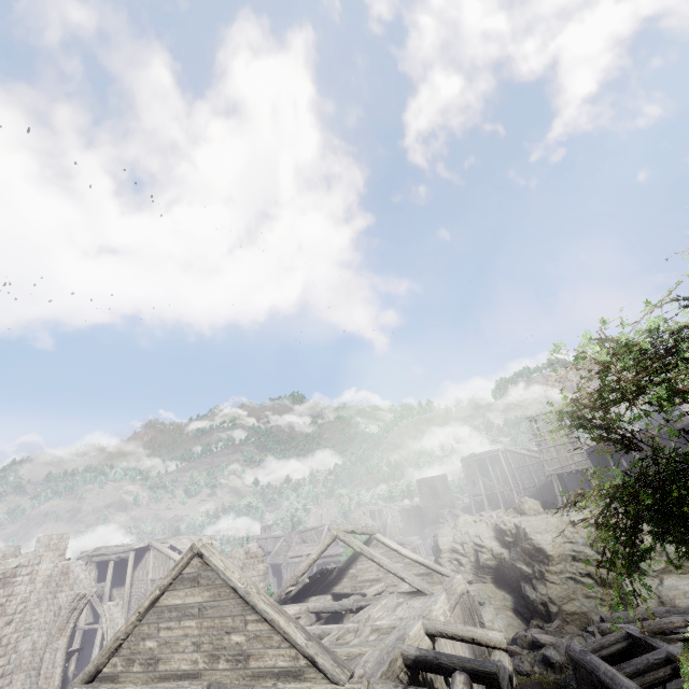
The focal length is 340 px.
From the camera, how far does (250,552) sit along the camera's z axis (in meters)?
20.2

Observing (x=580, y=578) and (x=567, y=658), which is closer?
(x=567, y=658)

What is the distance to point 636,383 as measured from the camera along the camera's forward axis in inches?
127

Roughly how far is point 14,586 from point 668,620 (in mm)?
32753

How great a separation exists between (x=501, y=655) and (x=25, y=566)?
27.2m

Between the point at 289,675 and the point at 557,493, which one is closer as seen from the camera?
the point at 289,675

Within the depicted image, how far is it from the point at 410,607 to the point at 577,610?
13883mm

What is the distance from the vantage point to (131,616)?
997 cm

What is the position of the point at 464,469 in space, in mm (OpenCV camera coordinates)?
(19251, 20114, 55250)

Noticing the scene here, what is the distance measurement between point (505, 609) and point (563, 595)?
419 centimetres

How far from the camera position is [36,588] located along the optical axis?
2134 centimetres

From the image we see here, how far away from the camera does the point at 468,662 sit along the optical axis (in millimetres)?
8391

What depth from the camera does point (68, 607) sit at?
2056cm

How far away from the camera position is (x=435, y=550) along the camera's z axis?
29.7 m

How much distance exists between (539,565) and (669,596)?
20.6ft

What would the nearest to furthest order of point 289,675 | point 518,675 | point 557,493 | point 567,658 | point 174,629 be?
point 289,675 < point 174,629 < point 567,658 < point 518,675 < point 557,493

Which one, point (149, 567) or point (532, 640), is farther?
point (149, 567)

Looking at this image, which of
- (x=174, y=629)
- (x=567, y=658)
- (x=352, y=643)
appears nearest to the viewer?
(x=174, y=629)

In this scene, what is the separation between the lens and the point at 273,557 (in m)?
47.4

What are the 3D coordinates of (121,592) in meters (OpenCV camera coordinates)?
(-20.93, 23.25, 32.28)

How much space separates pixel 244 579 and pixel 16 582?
22099 millimetres

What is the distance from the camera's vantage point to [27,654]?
65.9 ft

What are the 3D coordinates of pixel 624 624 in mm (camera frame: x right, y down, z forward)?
(10475, 10475, 12867)
